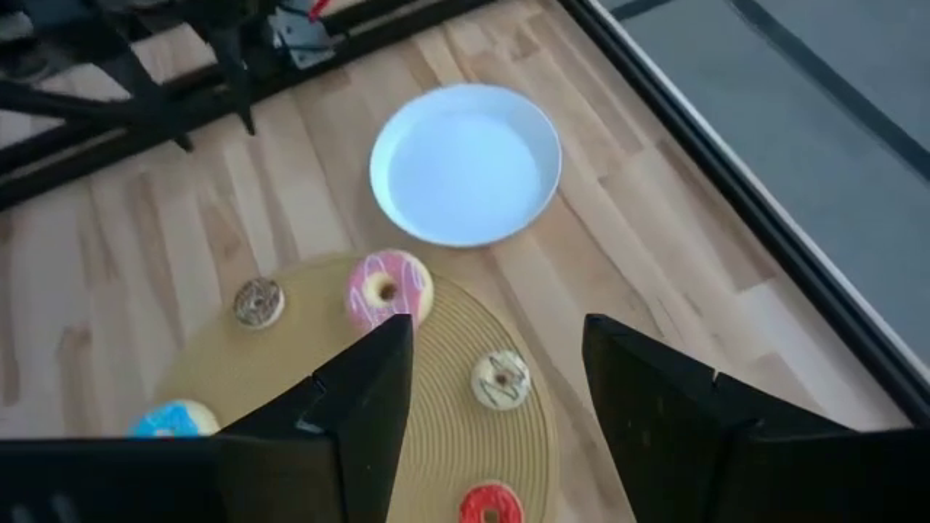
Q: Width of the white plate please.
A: 0.195m
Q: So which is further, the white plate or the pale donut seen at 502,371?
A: The white plate
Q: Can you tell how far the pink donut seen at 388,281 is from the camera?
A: 0.440m
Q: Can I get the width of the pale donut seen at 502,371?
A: 0.049m
